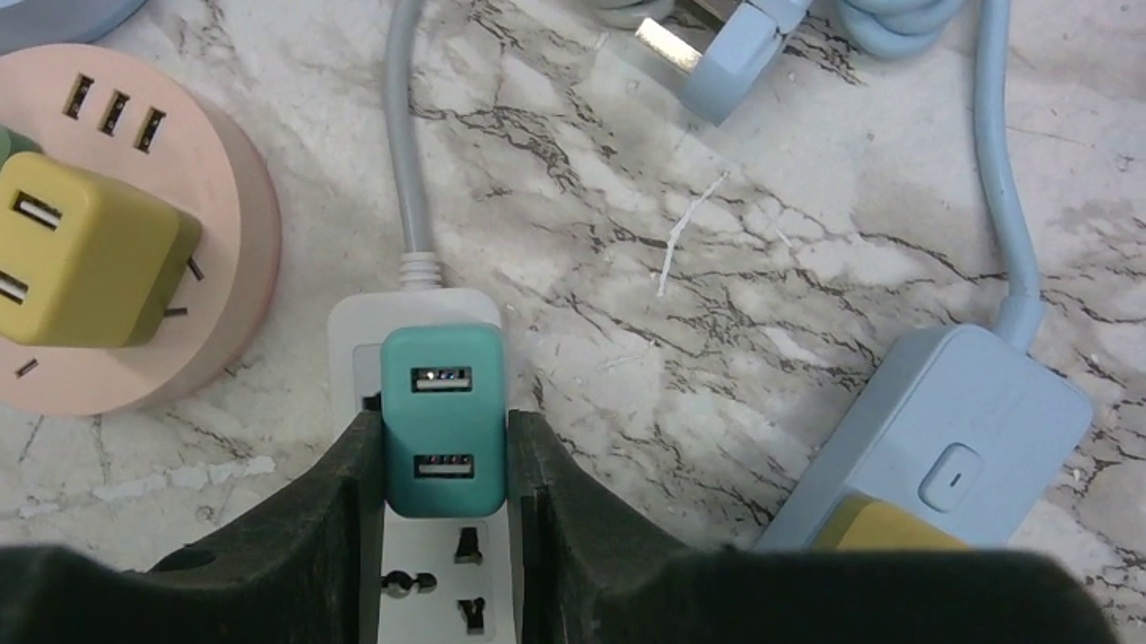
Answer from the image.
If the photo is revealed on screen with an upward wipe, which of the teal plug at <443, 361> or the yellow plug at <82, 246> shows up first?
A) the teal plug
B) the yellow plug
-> A
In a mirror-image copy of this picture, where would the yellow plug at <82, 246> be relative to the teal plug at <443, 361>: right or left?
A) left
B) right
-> B
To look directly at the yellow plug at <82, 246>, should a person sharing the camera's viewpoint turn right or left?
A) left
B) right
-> A
